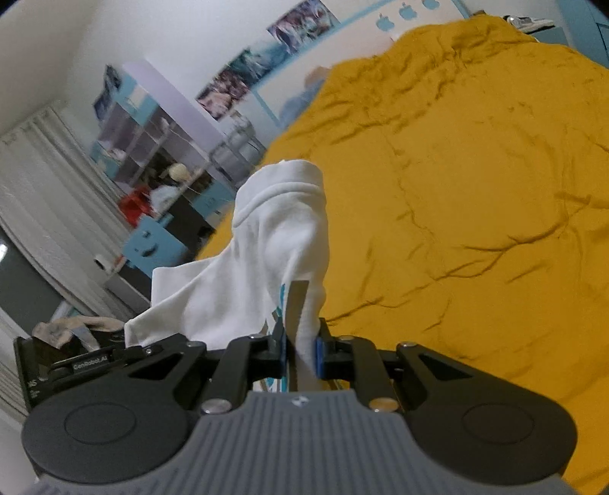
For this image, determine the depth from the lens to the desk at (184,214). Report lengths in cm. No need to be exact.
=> 245 cm
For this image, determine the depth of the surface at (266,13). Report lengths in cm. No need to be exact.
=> 141 cm
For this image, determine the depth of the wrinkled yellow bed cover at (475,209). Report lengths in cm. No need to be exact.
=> 36 cm
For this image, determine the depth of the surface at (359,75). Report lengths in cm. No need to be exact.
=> 122 cm
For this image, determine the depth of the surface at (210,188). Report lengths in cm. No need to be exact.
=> 216 cm
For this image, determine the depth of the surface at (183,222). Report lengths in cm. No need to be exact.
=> 246 cm
